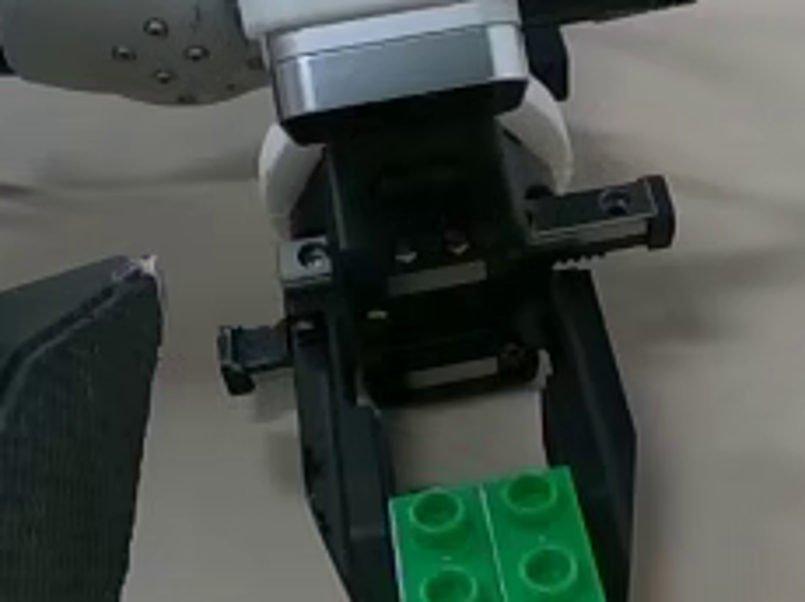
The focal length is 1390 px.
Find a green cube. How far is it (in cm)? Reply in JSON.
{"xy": [544, 558], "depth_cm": 22.5}
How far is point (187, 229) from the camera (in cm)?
36.6
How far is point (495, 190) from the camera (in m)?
0.275
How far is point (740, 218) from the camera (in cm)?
34.0
